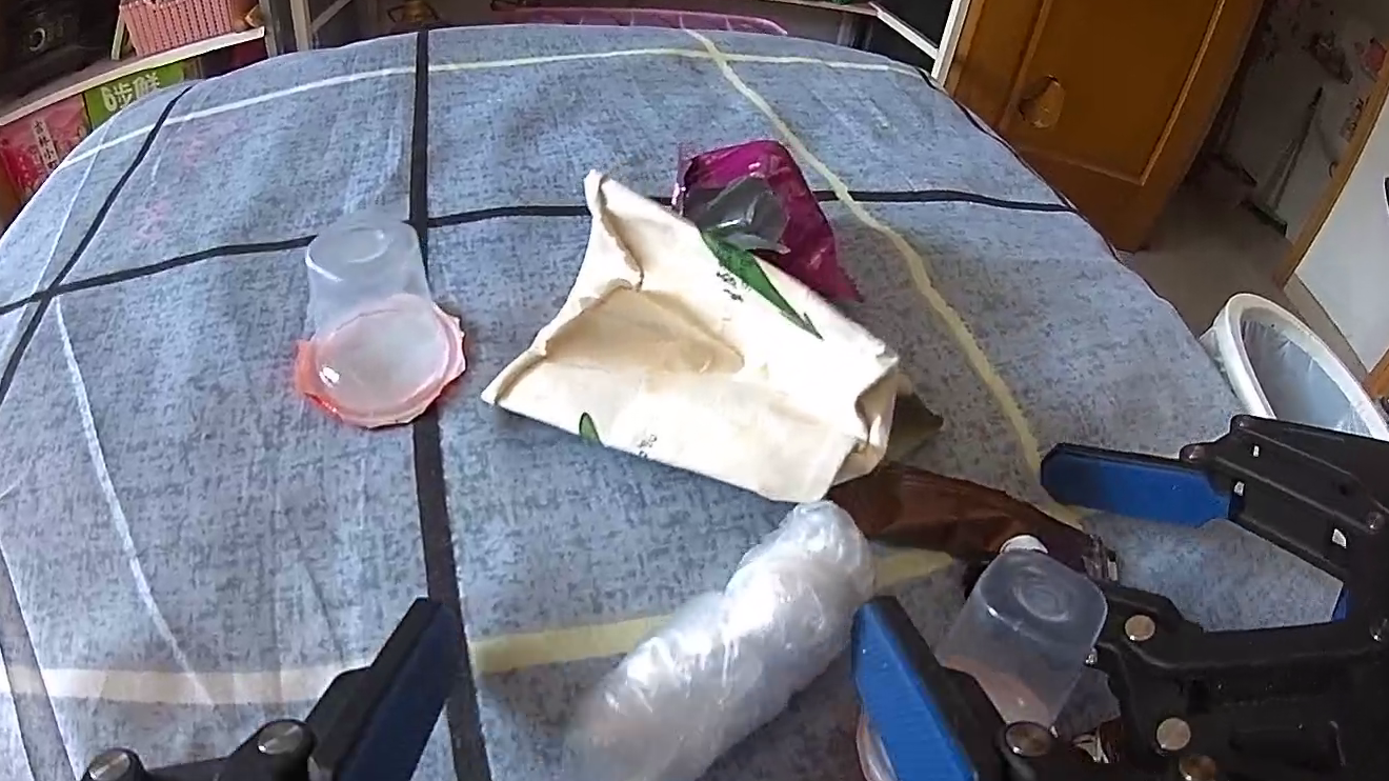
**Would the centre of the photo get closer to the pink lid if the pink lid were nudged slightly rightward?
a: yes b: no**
a

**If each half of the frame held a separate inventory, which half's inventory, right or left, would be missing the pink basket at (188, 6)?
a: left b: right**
b

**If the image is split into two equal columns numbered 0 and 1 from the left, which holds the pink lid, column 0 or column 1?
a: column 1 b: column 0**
b

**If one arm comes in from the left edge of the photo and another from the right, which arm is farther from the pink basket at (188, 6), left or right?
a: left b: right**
b

